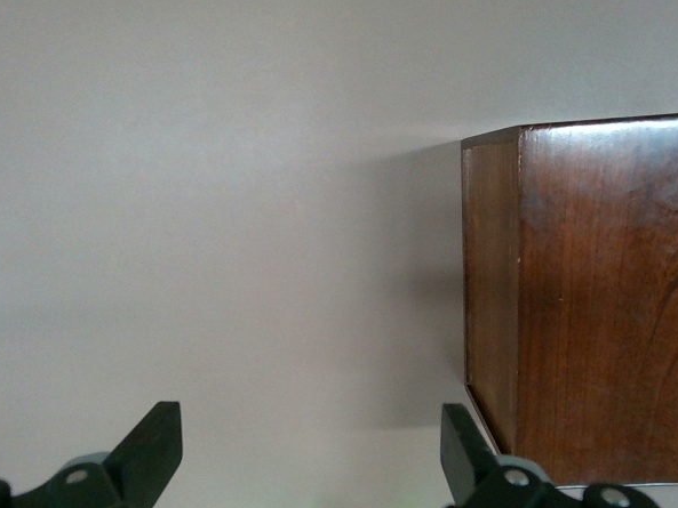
I'd like the distance from the camera to the surface at <412, 388>. (in cm) Digits only.
Answer: 63.5
What is the distance between the camera and the surface at <199, 180> in cm? Digits only.
Answer: 59.5
How far from the camera would you say the surface at <593, 357> is in cm? Digits only.
Answer: 39.6
Tell me how far it is between the surface at <528, 34> and the surface at <289, 220>. (in cm) Digits only.
Answer: 37.9
